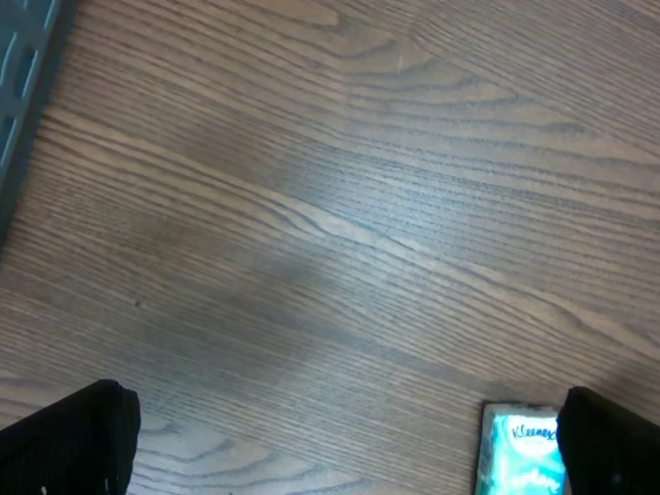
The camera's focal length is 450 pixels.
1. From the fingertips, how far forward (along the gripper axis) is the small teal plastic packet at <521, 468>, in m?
0.127
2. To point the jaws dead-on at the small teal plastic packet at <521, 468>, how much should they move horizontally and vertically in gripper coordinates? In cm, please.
right: 11.6, down: 18.4
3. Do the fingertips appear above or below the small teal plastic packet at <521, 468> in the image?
above
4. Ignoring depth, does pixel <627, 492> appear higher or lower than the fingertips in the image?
lower
